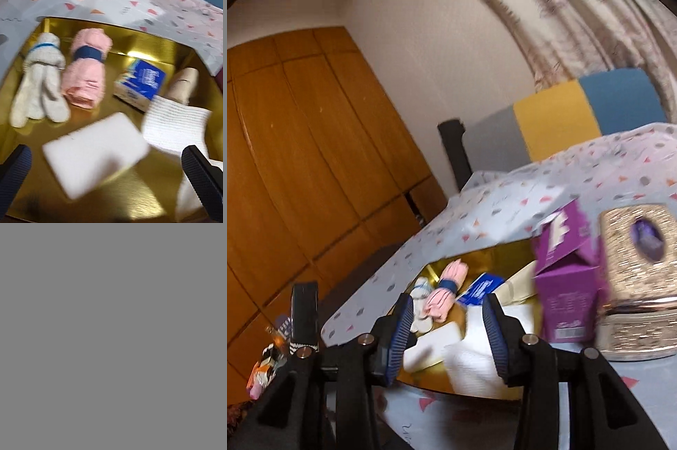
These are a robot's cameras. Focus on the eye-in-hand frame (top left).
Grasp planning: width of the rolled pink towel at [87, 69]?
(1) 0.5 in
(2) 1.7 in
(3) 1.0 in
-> 2
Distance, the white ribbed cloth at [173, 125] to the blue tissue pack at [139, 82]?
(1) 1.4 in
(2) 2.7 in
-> 2
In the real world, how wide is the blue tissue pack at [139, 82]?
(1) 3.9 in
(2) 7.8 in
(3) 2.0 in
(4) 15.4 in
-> 3
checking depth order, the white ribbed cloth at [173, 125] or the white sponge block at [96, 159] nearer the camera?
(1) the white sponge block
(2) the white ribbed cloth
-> 1
